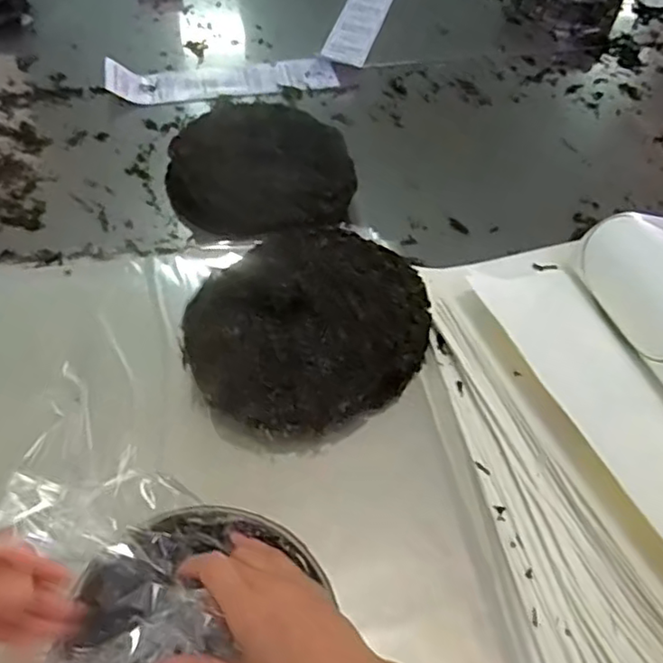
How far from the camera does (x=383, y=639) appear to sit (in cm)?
45.9

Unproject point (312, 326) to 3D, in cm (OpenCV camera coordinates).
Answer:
(-1.8, -0.5, 57.8)

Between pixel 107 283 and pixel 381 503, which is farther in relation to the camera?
pixel 107 283

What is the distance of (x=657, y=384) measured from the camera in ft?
1.933

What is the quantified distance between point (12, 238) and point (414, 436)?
49.4 centimetres

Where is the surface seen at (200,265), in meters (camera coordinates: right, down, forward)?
(-0.135, -0.069, 0.652)

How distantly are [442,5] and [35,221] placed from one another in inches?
29.17

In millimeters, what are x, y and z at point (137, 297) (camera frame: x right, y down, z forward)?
(-190, -33, 620)

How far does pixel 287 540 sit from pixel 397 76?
71.7 centimetres

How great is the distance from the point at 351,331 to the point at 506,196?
339 mm

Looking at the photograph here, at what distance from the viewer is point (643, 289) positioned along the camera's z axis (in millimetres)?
614

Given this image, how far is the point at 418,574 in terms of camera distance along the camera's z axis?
489 mm

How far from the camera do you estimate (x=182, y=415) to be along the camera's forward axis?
0.564 m

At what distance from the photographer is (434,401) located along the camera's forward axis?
0.585m

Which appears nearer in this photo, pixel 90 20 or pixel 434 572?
pixel 434 572

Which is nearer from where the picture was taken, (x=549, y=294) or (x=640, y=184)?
(x=549, y=294)

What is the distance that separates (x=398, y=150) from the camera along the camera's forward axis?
32.46 inches

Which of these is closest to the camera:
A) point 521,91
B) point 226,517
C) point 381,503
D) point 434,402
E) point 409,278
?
point 226,517

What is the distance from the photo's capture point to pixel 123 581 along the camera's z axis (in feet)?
1.402

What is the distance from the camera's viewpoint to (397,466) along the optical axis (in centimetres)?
54.4

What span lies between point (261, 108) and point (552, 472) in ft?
1.844

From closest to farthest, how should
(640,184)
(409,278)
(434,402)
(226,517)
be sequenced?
(226,517) < (434,402) < (409,278) < (640,184)

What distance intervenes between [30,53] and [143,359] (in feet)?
1.997
